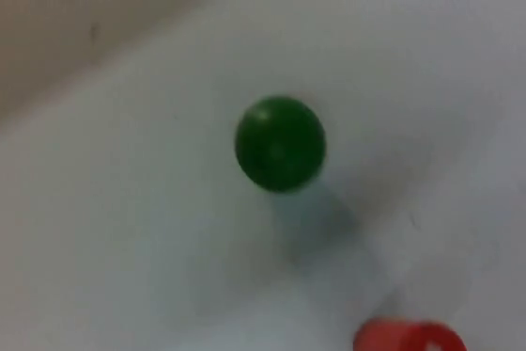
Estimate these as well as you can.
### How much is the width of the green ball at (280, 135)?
About 0.041m across.

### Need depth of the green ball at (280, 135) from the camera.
Roughly 0.246m.

